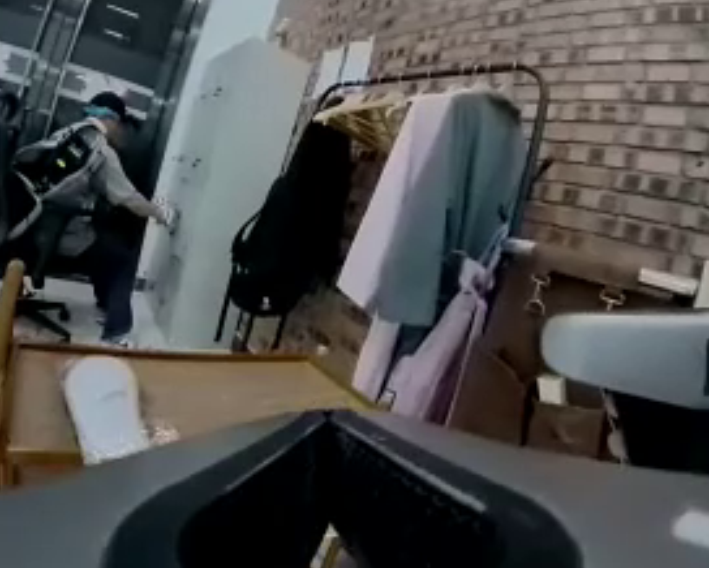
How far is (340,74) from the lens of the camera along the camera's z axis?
6.204 ft

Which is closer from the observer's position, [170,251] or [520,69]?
[520,69]

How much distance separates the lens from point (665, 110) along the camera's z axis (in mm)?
810

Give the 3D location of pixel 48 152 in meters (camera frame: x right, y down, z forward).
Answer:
(-1.318, -0.536, 1.342)

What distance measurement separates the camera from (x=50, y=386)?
49.0cm

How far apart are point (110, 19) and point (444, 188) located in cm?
292.4

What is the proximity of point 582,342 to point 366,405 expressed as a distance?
0.723m

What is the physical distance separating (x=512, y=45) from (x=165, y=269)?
224.8 centimetres

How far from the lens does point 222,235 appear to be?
2.099 m

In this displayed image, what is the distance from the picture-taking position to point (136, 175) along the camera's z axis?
2.664m

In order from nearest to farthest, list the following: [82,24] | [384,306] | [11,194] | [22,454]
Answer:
1. [22,454]
2. [384,306]
3. [11,194]
4. [82,24]

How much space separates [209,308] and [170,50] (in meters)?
2.047

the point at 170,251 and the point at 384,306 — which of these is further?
the point at 170,251

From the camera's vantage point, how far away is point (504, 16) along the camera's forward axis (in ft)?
3.831

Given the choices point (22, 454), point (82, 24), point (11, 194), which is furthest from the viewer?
point (82, 24)

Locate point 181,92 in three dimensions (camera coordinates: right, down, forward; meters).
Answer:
(-1.275, -1.400, 2.510)

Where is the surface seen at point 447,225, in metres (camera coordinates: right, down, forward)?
(0.199, -0.123, 0.828)

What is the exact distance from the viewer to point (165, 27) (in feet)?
7.899

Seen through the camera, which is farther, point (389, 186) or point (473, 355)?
point (389, 186)

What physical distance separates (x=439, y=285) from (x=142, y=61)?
112.99 inches

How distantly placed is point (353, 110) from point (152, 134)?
7.257ft

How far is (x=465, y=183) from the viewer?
88.9 cm

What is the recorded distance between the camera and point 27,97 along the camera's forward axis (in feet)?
6.525
